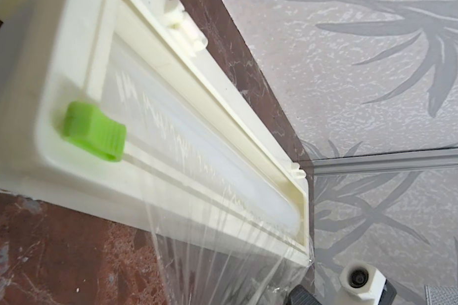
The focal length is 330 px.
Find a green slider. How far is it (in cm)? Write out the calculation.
Position in the image: (90, 130)
Endpoints: (65, 115), (124, 144)
Size in the image = sqrt((124 - 65)^2 + (144 - 115)^2) = 66 px
Actual size: about 1.9 cm
Depth = focal length * actual size / size in the image = 330 * 1.9 / 66 = 9.5 cm
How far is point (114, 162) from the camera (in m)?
0.11
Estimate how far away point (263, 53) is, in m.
0.54
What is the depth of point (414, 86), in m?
0.58
